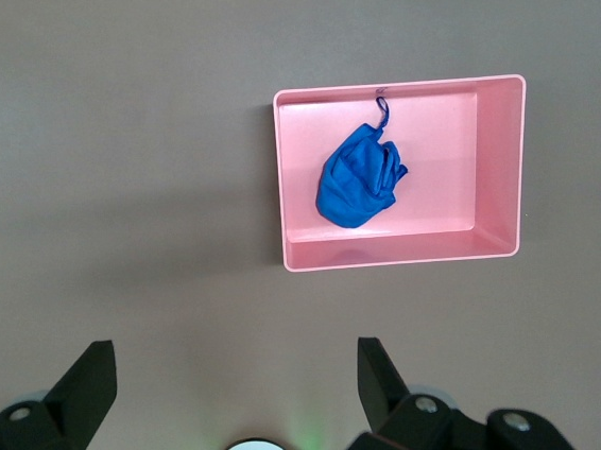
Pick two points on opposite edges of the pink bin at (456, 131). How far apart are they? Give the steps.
Physical size ≈ 33.1 cm
Opposite edges: (279, 181), (522, 165)
Size in pixels = √((522 − 279)² + (181 − 165)²) = 244 px
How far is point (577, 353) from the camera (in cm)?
68.7
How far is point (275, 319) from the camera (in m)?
0.676
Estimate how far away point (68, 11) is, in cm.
58.8
